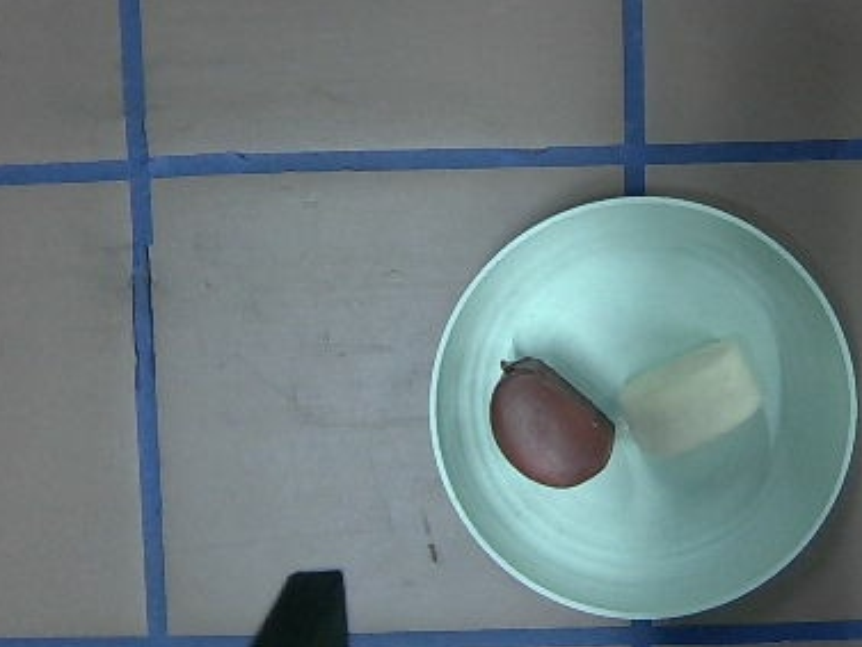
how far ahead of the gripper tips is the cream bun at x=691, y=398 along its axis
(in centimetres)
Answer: roughly 31.5 centimetres
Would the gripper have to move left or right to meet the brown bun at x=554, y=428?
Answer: left
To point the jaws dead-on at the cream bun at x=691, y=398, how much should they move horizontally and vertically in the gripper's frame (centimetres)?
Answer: right: 3.8 centimetres; down: 6.0 centimetres
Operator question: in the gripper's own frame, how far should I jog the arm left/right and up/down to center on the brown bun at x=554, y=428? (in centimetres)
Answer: left: 2.4 centimetres; down: 7.3 centimetres
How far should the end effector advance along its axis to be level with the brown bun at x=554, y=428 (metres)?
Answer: roughly 0.313 metres
